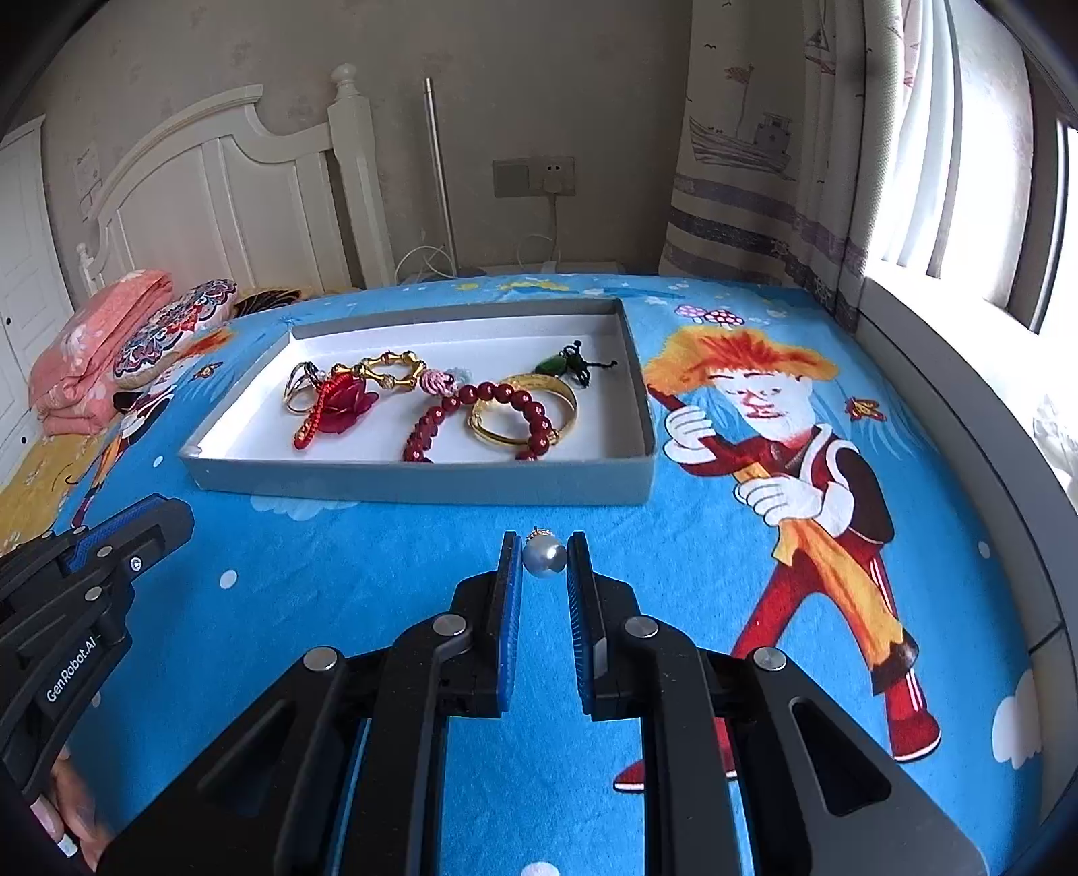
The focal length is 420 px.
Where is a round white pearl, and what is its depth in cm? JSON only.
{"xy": [544, 554], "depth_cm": 11.8}
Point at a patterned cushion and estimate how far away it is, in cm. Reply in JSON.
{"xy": [203, 308], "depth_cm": 63.0}
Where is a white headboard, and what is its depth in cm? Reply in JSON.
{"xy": [219, 214], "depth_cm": 75.0}
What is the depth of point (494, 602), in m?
0.084
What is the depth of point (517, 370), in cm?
28.8
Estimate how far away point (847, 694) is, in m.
0.113
